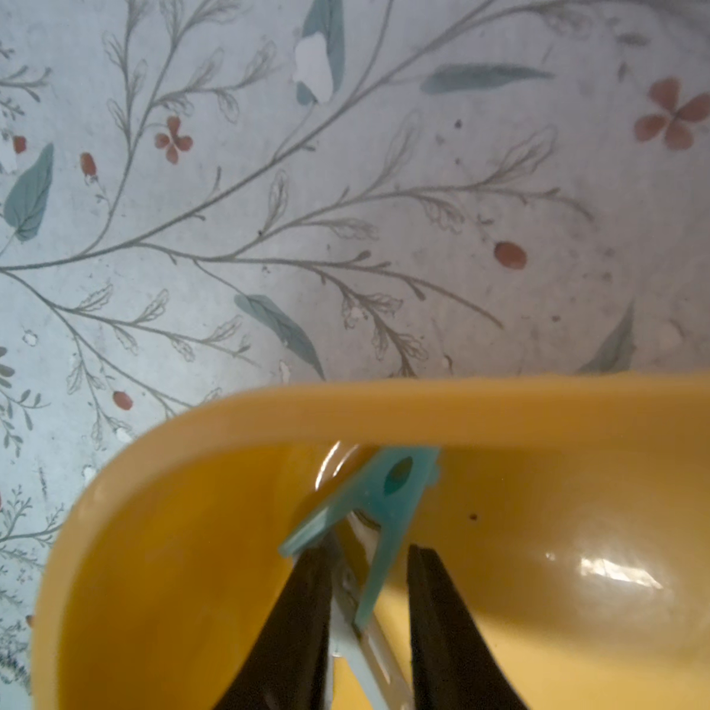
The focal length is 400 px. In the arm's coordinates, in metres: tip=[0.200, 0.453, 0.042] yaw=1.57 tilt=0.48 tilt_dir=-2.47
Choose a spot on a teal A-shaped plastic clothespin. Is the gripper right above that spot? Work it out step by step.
Teal A-shaped plastic clothespin: at (395, 486)
Spot straight below the gripper: (377, 559)
Error right in the picture ≈ 0.004 m
Error up in the picture ≈ 0.018 m
Picture right, in the arm's axes = (cos(yaw), sin(yaw)) = (cos(1.57), sin(1.57)) = (0.001, 1.000)
Picture up, in the arm's axes = (-sin(yaw), cos(yaw)) = (-1.000, 0.001)
Move = error right × picture right + error up × picture up = 0.004 × (0.001, 1.000) + 0.018 × (-1.000, 0.001) = (-0.018, 0.004) m
New position = tip + move = (0.200, 0.453) + (-0.018, 0.004) = (0.182, 0.457) m
Distance to move = √((-0.018)² + 0.004²) = 0.018 m
Lined up (within 0.02 m)? 0.018 < 0.02, so yes
